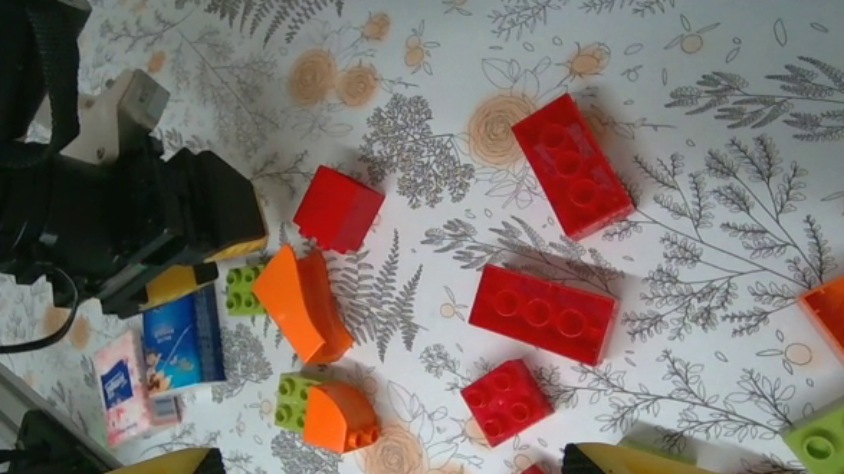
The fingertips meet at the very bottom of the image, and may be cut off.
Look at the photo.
Where does the small green brick near (242,300) sit, left or right, with respect to the gripper?

left

Distance between end-effector fingertips and the small orange rectangular plastic brick near (823,305) in cm?

20.2 cm

How far must the jaws travel forward to reach the level of the small green brick near (242,300) in cm?

24.8 cm

Is the orange lego near (292,293) at a distance of less than 10 cm from the tips of the gripper fingers? Yes or no?

no

